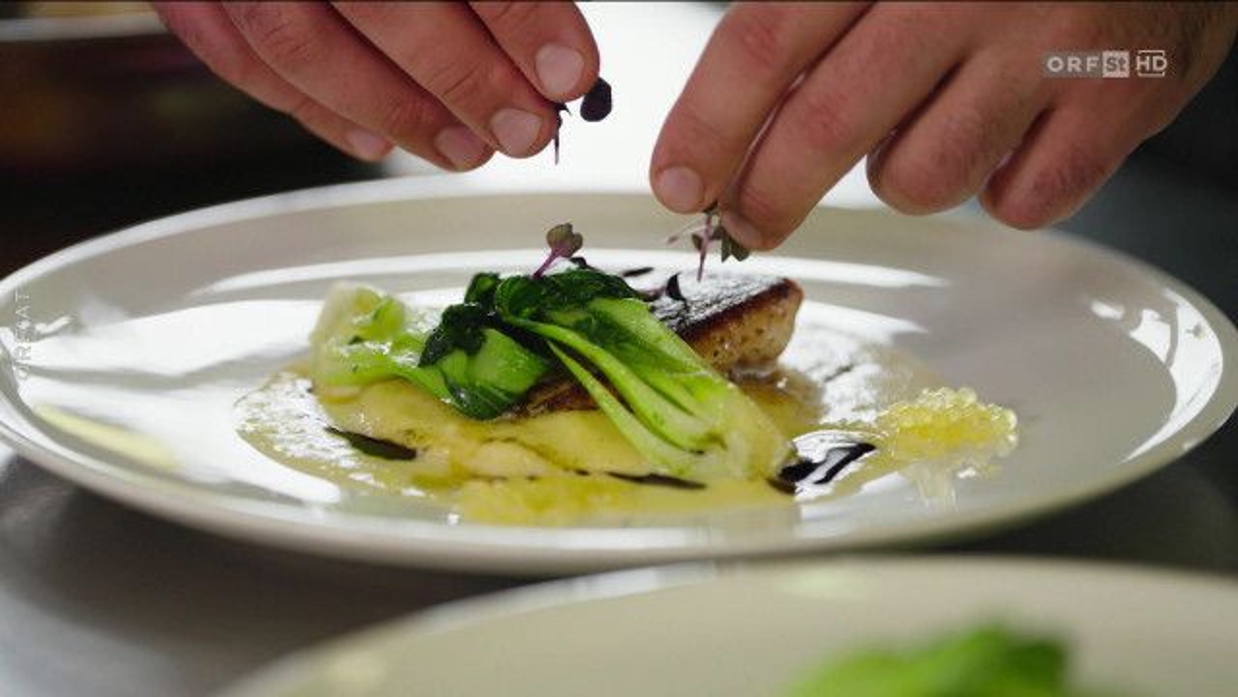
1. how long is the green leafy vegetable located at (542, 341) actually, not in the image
Approximately 10.9 centimetres.
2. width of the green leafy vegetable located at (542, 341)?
Approximately 4.3 centimetres.
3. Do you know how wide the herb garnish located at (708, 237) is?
Approximately 1.7 centimetres.
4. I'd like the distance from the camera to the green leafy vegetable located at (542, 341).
Approximately 56.4 centimetres.
